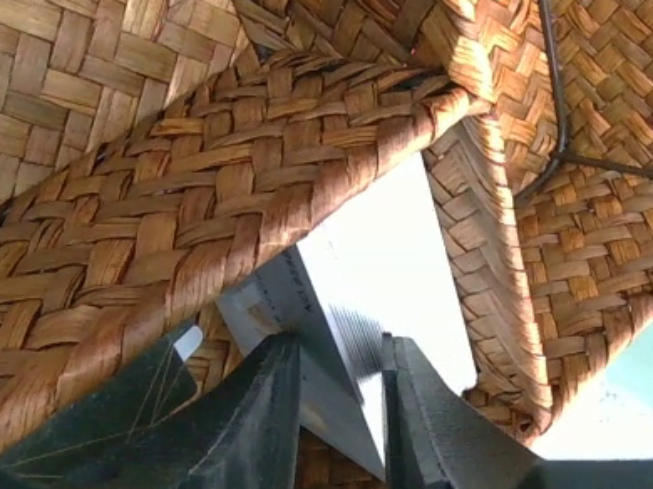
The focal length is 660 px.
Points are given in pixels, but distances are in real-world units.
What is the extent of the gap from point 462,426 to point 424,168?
69 millimetres

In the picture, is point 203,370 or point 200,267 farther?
point 203,370

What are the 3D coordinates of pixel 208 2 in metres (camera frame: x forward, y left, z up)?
(0.161, 0.028, 0.058)

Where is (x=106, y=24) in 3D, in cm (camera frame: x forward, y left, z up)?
(14.9, 4.8, 4.9)

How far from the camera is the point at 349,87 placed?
132mm

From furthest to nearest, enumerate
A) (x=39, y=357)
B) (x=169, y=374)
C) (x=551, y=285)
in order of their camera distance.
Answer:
(x=551, y=285)
(x=169, y=374)
(x=39, y=357)

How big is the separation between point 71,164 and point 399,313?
81mm

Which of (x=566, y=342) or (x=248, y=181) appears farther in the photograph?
(x=566, y=342)

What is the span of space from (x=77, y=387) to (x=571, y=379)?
0.131 metres

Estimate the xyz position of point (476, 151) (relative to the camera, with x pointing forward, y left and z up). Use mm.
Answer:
(123, -28, 17)

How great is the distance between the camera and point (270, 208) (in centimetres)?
10.3

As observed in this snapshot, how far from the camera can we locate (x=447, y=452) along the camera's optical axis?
8.1cm

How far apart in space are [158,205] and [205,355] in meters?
0.077

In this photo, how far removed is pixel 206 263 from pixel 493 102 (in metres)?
0.057

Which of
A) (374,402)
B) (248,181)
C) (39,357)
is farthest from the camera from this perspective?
(374,402)

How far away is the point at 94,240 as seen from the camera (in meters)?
0.117

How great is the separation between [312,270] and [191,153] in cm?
3.4

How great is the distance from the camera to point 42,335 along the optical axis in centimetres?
9.8

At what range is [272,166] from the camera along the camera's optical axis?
115 mm

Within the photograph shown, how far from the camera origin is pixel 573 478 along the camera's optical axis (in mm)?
32

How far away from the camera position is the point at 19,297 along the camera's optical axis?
11.1 centimetres

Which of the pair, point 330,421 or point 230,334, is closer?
point 330,421

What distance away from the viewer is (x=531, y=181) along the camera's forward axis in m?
0.254
